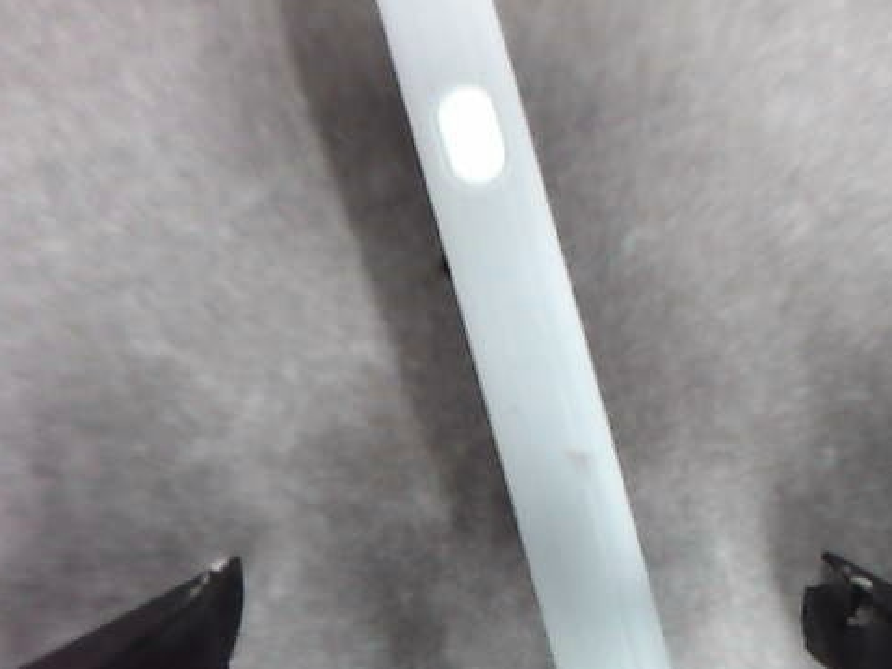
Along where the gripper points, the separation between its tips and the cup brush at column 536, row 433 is 2.6 centimeters.
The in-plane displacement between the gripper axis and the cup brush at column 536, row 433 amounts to 0.0 centimeters left and 1.9 centimeters up.
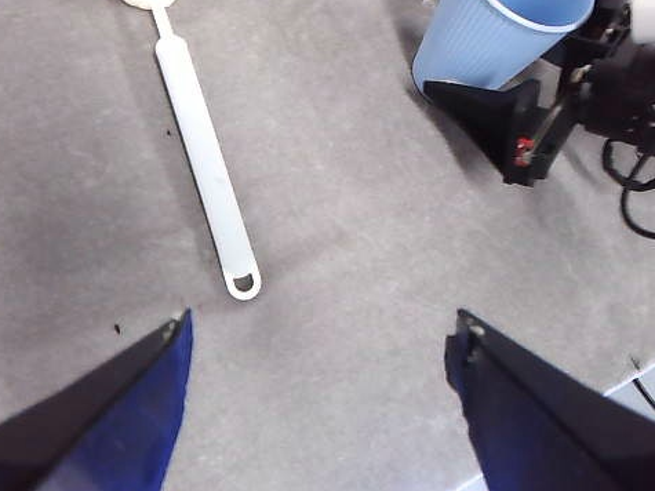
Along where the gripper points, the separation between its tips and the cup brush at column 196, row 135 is 25.2 centimeters.
